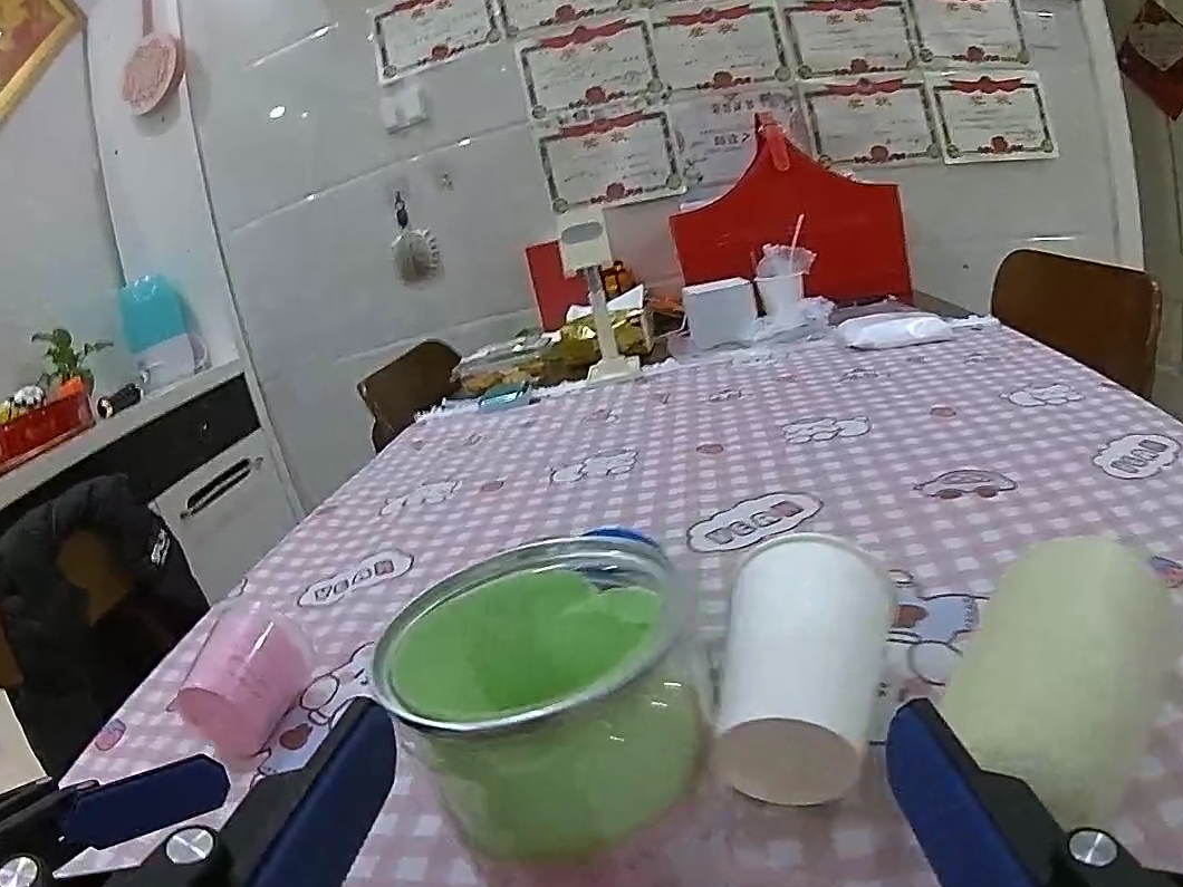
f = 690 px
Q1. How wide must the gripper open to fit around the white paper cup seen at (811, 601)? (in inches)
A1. 2.2 inches

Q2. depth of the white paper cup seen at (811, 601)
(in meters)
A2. 0.245 meters

